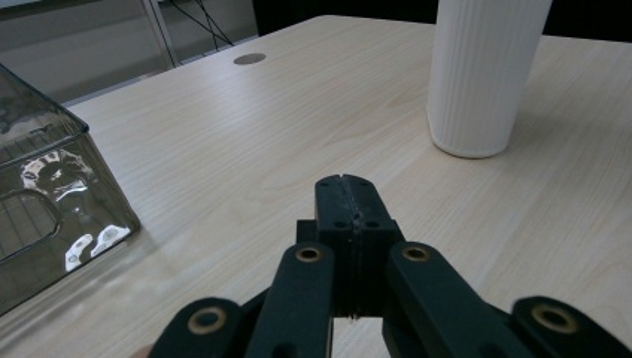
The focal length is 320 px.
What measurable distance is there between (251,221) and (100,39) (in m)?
1.56

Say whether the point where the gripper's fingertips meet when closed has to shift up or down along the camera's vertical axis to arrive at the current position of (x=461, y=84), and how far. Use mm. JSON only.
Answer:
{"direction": "up", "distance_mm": 75}

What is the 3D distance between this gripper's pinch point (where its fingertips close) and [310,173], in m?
0.15

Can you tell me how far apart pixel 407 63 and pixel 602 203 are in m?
0.28

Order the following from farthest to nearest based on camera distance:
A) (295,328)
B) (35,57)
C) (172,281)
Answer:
(35,57), (172,281), (295,328)

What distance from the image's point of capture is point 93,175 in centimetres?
18.6

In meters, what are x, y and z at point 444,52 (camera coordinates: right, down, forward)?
(0.091, -0.090, 0.227)

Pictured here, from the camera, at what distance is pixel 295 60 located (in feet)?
1.51

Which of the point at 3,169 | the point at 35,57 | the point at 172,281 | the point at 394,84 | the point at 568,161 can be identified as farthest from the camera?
the point at 35,57

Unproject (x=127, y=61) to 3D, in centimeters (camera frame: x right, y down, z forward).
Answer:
(-85.4, -53.5, 145.5)

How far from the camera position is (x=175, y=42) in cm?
155.3

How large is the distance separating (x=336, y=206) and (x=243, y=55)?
0.47 meters

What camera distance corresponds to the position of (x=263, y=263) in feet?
0.64

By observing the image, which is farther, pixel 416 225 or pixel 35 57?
pixel 35 57

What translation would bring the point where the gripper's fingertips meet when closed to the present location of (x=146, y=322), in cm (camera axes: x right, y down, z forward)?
(-10.1, 7.0, 6.0)

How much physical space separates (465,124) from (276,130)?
6.64 inches

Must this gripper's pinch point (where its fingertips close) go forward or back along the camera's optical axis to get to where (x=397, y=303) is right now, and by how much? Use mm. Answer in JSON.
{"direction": "back", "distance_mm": 42}

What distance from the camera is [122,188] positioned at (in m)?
0.27

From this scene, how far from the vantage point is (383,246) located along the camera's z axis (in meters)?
0.08

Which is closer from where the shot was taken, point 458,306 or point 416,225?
point 458,306

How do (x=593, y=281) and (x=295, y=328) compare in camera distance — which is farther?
(x=593, y=281)

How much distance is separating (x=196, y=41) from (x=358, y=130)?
5.226 feet

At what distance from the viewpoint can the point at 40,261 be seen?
186 millimetres

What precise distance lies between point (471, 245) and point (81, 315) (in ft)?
0.74

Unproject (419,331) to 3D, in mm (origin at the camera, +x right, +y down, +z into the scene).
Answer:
(18, 27, 57)

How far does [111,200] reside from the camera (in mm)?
200

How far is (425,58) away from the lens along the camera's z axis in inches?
16.79
